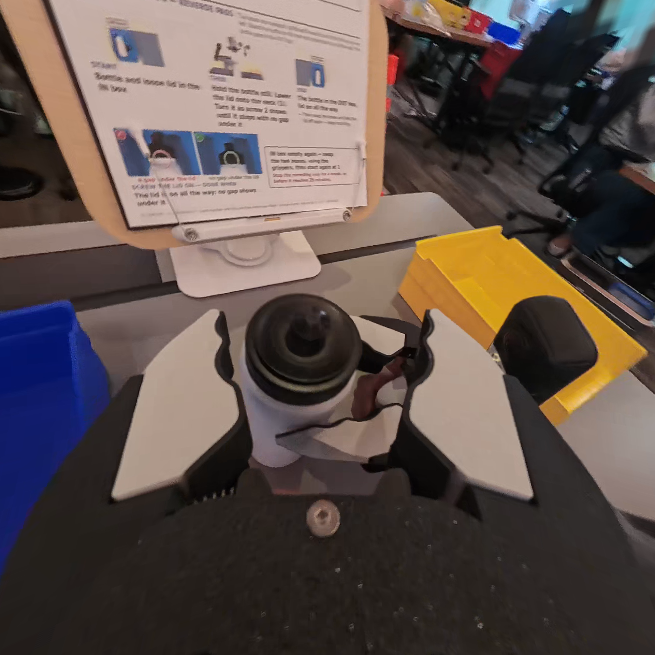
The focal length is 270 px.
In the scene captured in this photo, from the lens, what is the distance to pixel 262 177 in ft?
1.00

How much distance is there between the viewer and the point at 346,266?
501mm

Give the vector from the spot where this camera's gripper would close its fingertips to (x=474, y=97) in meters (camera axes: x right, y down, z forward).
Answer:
(1.196, -1.860, 2.093)

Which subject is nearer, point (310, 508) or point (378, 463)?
point (310, 508)

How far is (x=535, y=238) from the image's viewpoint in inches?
81.39

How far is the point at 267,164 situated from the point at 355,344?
0.25 meters

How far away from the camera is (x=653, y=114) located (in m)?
1.30

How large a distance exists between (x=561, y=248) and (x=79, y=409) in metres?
2.31

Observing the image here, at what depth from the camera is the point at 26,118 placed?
1653 millimetres

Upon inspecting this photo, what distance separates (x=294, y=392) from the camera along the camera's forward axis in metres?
0.13

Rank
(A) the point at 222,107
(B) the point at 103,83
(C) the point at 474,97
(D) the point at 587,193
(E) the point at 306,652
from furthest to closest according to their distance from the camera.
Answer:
(C) the point at 474,97 → (D) the point at 587,193 → (A) the point at 222,107 → (B) the point at 103,83 → (E) the point at 306,652

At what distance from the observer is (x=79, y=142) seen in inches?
8.94

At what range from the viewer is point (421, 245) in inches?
16.41

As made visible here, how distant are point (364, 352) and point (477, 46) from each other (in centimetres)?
337.1

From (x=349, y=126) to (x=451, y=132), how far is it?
10.697ft

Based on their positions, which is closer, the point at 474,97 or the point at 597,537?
the point at 597,537

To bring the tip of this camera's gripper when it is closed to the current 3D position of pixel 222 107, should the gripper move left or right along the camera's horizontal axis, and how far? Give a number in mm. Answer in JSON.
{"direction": "left", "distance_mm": 100}

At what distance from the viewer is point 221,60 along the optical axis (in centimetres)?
25.1

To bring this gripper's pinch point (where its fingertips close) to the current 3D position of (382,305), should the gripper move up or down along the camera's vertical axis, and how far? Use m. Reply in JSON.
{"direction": "up", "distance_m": 0.028}

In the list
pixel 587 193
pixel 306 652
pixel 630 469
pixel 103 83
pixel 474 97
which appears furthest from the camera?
pixel 474 97

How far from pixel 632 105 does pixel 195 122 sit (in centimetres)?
225.5

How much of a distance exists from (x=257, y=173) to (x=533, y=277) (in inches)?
18.37

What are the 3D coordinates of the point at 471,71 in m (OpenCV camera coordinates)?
(1.170, -2.081, 2.230)

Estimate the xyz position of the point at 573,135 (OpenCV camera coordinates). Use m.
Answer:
(3.248, -2.533, 3.622)

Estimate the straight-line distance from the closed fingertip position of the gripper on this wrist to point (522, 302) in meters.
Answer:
0.11

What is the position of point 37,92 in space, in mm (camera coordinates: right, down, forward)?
(-218, -177, 207)

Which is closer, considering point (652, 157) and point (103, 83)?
point (103, 83)
